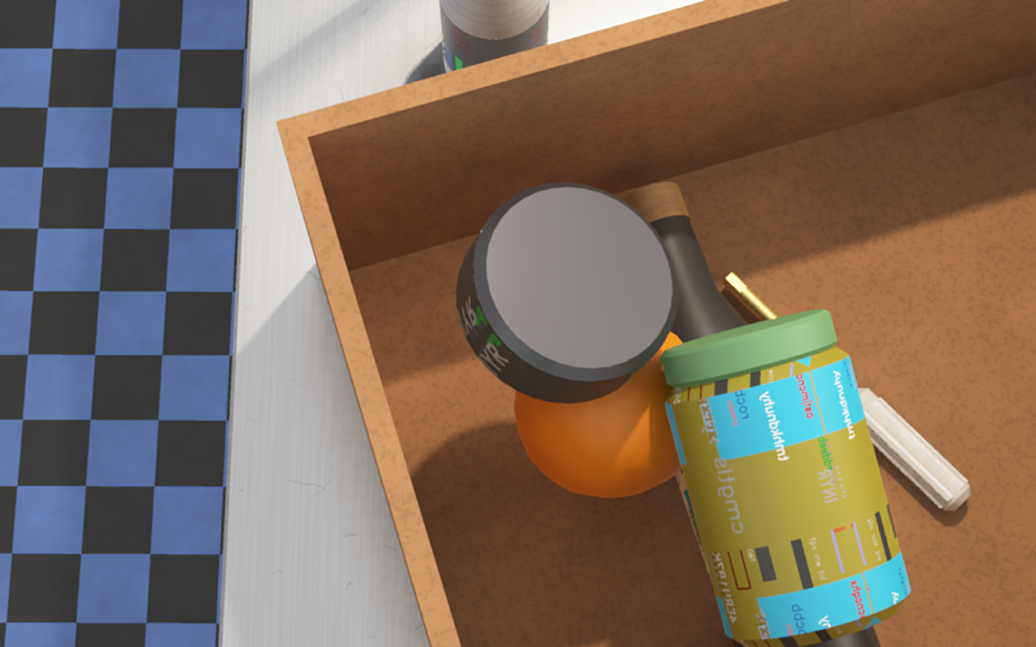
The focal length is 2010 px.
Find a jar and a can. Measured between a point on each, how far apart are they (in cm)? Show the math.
Jar: pixel (784, 482), depth ≈ 76.6 cm
Can: pixel (566, 293), depth ≈ 78.5 cm
Offset in the image plane ≈ 11.0 cm
Depth offset = 78.5 - 76.6 = 1.9 cm
Distance = √(offset in the image plane² + depth offset²) = √(11.0² + 1.9²) = 11.2 cm
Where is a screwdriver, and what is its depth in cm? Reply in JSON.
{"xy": [886, 428], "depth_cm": 91.5}
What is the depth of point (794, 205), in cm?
96.6
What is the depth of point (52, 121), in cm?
178.1
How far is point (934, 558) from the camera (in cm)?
91.4
